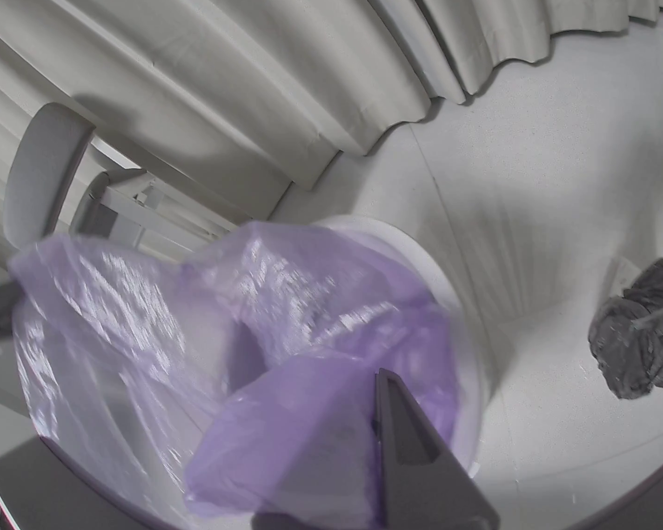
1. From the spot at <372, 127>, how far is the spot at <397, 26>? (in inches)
9.7 inches
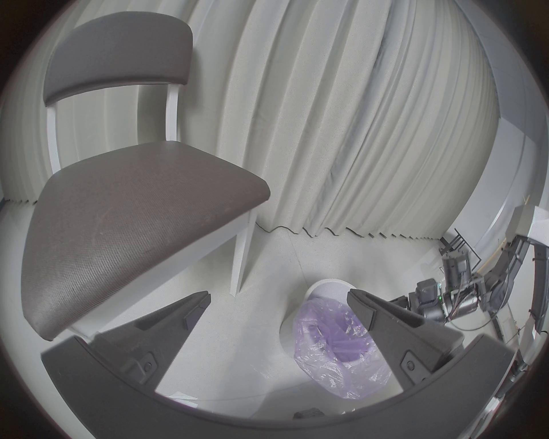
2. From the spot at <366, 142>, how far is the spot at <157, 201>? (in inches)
30.2 inches
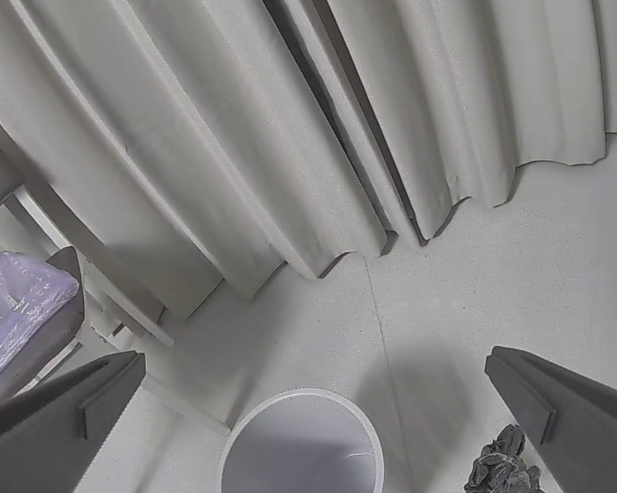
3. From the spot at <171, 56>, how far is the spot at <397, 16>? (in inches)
16.9 inches
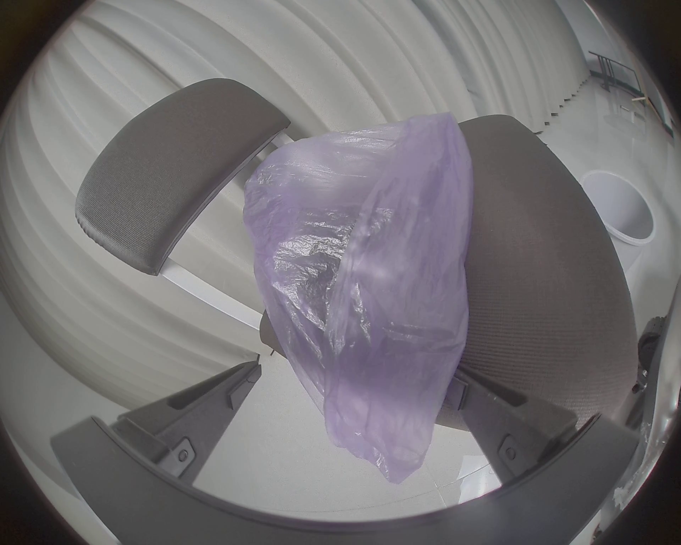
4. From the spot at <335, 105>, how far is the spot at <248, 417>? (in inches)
52.7 inches
